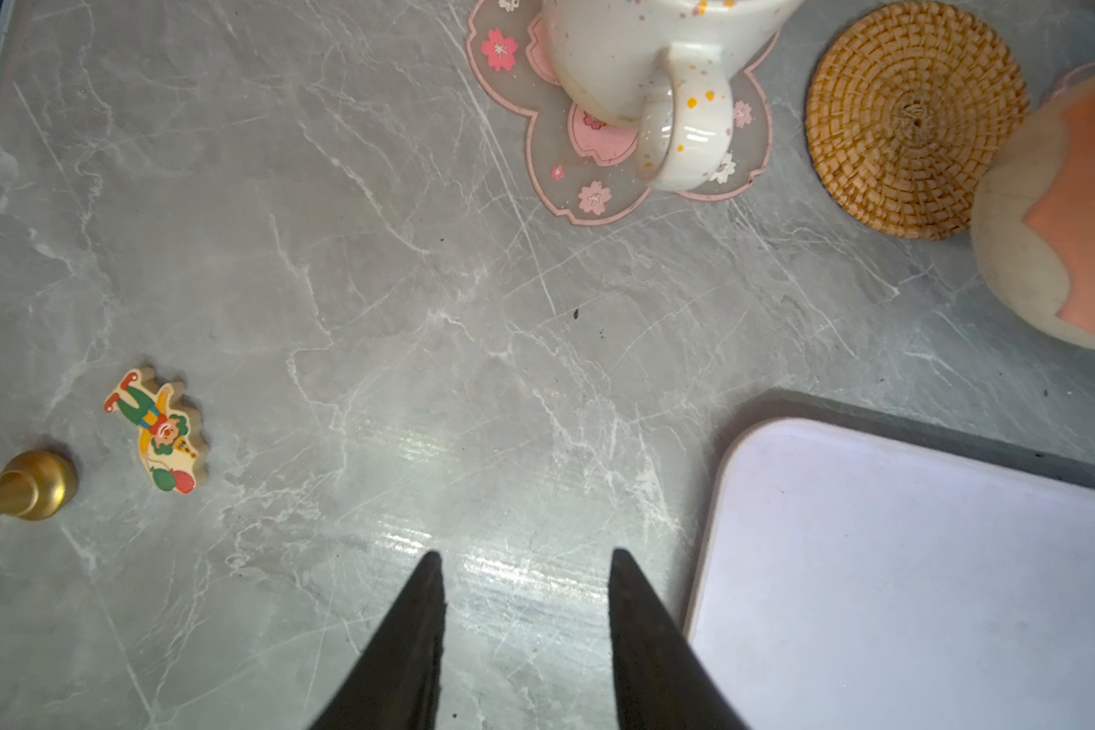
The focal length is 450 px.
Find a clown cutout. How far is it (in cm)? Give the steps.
Location: (169, 443)
Edges: (127, 373), (201, 482)
Size in the image = sqrt((201 - 127)^2 + (482 - 373)^2) = 132 px
Physical size ≈ 5.6 cm
Distance = focal length * physical size / size in the image = 450 * 5.6 / 132 = 19.1 cm
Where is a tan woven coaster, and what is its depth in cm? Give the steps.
Location: (916, 99)
Edges: (855, 217), (962, 12)
Size in the image = sqrt((962 - 855)^2 + (217 - 12)^2) = 231 px
Physical size ≈ 10.8 cm
Distance = focal length * physical size / size in the image = 450 * 10.8 / 231 = 21.0 cm
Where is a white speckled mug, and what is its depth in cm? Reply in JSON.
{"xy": [666, 1], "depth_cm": 12.2}
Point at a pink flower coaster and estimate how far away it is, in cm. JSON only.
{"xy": [590, 188], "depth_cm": 21.5}
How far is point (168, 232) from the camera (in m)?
0.213
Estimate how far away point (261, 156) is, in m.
0.214
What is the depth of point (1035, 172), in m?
0.150
